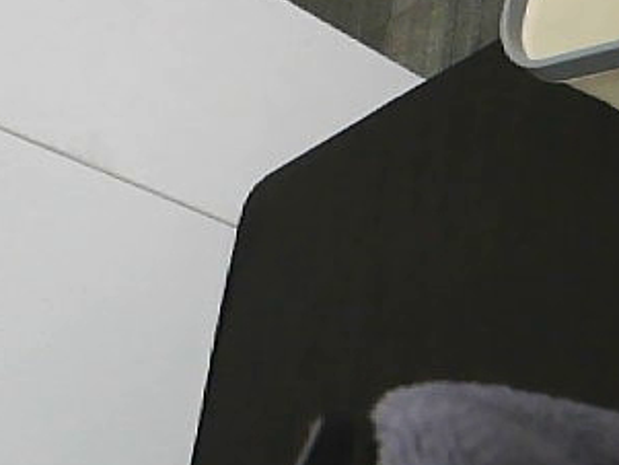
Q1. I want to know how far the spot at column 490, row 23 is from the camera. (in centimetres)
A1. 215.2

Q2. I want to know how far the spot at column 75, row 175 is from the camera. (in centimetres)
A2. 117.9

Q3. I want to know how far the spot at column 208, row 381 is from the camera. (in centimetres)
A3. 116.7

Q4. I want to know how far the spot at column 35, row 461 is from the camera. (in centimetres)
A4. 105.2

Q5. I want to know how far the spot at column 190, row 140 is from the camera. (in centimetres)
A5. 128.5

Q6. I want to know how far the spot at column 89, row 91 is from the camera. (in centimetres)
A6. 122.4

